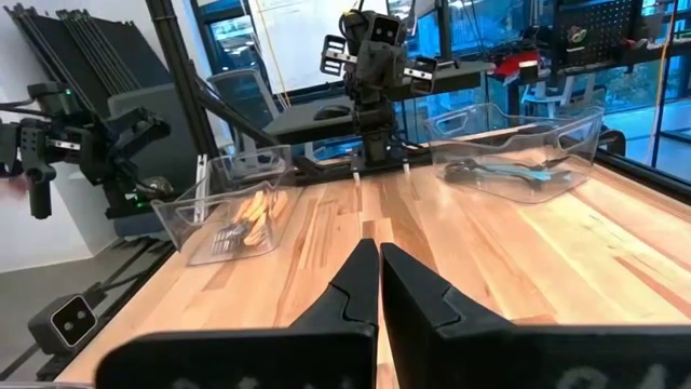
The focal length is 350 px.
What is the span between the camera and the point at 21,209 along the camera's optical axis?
2.58m

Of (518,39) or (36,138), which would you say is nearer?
(36,138)

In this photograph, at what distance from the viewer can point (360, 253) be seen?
92 millimetres

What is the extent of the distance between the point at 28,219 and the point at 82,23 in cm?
151.7

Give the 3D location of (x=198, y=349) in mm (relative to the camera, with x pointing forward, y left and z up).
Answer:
(34, 15, -15)

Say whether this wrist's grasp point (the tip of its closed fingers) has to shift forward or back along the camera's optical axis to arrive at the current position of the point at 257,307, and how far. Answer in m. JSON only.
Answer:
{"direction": "forward", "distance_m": 0.287}

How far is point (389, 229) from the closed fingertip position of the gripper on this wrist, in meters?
0.41

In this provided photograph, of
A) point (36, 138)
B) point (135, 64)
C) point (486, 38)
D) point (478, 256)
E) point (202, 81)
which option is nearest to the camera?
point (478, 256)

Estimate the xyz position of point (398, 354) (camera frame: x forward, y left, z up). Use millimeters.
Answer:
(82, -11, -38)

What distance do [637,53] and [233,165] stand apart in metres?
2.40

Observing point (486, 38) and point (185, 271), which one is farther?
point (486, 38)

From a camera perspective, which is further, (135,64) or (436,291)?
(135,64)

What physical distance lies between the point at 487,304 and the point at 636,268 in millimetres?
155

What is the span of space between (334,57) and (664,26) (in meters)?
2.55

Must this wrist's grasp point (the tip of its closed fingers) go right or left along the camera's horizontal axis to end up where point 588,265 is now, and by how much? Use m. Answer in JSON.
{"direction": "right", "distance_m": 0.236}

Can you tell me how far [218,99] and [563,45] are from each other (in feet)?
7.00

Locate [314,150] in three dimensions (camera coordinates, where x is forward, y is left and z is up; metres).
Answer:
(1.199, 0.129, 0.148)

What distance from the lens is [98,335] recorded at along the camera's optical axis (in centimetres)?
39.9

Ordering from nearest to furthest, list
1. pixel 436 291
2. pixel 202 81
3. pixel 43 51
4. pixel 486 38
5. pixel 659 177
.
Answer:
pixel 436 291
pixel 659 177
pixel 202 81
pixel 43 51
pixel 486 38

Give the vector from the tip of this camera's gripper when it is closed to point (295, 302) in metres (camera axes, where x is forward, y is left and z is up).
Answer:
(0.285, 0.075, -0.103)

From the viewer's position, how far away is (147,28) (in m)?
3.08

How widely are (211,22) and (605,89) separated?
3.82 metres

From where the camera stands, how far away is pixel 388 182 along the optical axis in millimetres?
701

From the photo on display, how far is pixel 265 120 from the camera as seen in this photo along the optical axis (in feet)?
7.42

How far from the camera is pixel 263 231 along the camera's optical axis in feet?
1.77

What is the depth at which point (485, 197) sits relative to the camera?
555 millimetres

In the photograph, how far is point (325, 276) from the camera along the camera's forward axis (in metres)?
0.43
